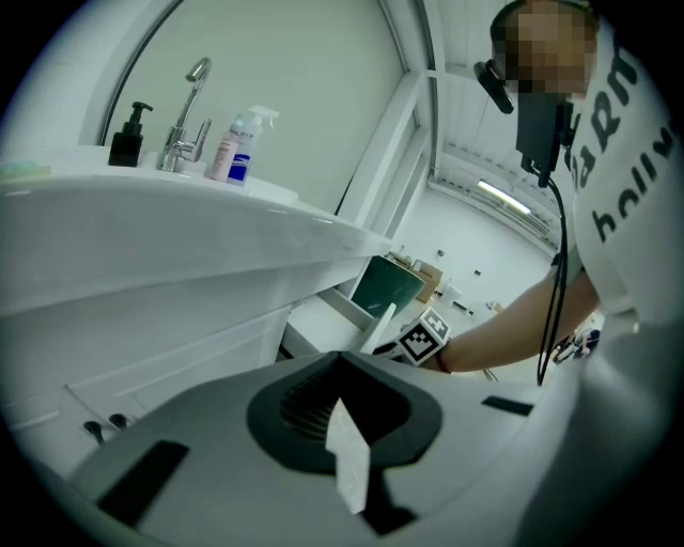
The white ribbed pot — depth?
no white ribbed pot in this image
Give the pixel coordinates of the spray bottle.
(242, 143)
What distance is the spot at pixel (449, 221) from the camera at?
123.8 inches
